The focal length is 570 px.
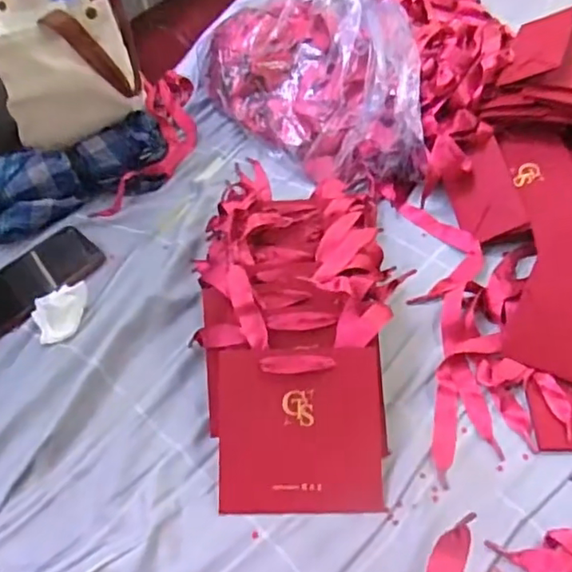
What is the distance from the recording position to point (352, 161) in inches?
27.36

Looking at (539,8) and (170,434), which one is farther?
(539,8)

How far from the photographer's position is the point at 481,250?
0.63m

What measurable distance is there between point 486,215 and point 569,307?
14.5 cm

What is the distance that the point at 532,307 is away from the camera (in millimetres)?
559

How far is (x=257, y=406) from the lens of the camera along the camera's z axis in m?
0.50

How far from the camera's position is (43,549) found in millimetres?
481

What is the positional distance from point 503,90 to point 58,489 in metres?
0.62

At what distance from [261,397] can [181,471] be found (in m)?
0.10

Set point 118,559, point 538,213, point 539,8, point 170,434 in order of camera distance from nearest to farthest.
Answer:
point 118,559, point 170,434, point 538,213, point 539,8

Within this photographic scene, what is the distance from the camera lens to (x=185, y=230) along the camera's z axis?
25.64 inches

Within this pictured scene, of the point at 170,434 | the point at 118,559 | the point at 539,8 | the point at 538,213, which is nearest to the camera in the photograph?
the point at 118,559

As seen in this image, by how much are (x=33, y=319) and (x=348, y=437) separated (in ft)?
1.16

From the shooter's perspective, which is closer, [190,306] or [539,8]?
[190,306]

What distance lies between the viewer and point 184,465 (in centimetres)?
51.2

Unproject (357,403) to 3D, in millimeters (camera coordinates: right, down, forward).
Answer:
(62, 102, 499)

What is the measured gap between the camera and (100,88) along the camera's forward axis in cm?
64.3

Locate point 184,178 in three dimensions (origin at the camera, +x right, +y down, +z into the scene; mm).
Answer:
(-129, -137, 733)

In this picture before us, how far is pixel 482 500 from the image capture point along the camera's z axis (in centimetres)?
48.6

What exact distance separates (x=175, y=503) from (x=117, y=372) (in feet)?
0.48

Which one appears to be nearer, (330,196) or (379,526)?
(379,526)

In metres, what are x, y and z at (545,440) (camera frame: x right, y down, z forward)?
(0.231, 0.138, 0.512)

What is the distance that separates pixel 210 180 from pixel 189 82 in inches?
7.84
